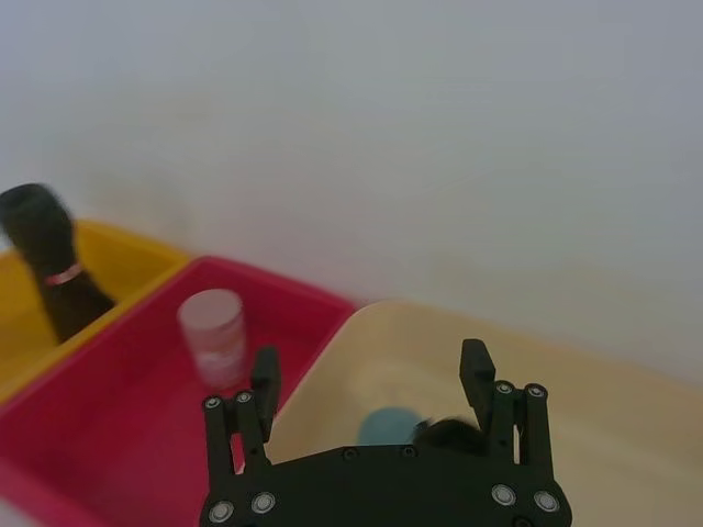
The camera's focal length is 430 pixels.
### Tell me how far into the scene point [158, 125] sits, measured from the camera. Measure in cm.
Approximately 39.5cm

### the depth at point [170, 135], in cm?
Approximately 39.6cm

### What's the distance to point [349, 68] from the camera position, in cm?
Approximately 30.3cm

### Has point [588, 502] got more than 80cm of space between it and the camera? Reply YES or NO.
NO

### is point [402, 37] closer than 70cm to the camera
Reply YES or NO.
YES

### How far into the scene is point [494, 283], counting from the camera, in cm?
Approximately 35.4cm

### What's the z-distance of point [178, 246] from the camera, in cm?
Approximately 47.1cm

